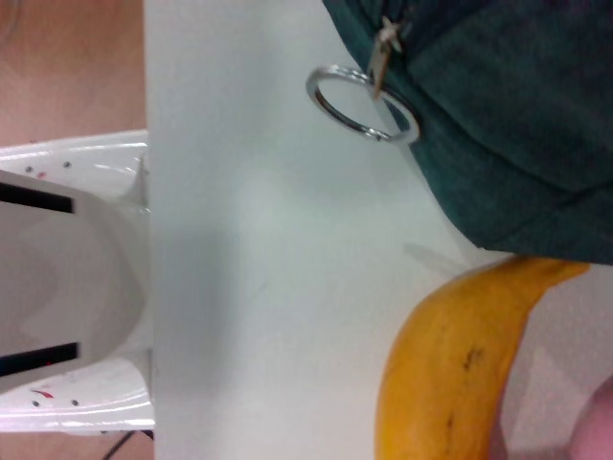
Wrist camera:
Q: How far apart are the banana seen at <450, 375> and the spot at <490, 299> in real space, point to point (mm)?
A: 28
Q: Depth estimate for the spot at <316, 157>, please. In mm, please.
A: 226
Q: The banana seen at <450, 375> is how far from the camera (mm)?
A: 187
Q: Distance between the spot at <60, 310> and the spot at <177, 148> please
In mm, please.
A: 428
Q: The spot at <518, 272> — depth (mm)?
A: 199
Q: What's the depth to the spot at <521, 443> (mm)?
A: 211
